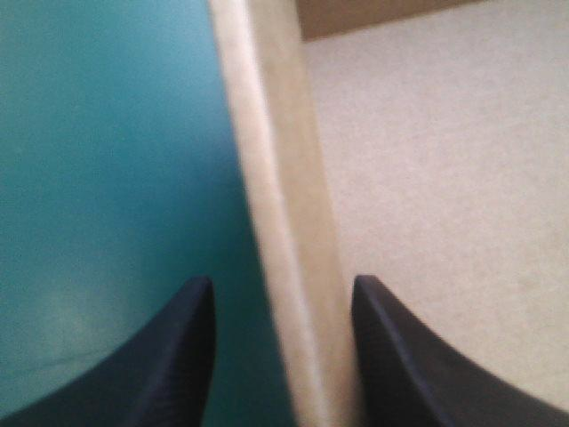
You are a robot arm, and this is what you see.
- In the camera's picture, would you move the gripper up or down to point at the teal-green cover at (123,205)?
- Up
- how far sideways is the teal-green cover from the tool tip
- 5.2 cm to the left
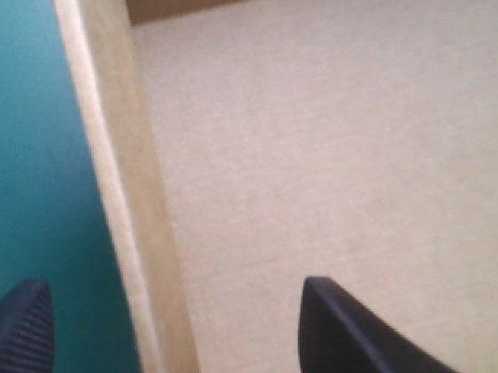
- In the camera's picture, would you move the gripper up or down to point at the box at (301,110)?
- Up
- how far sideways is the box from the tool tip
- 4.5 cm to the right
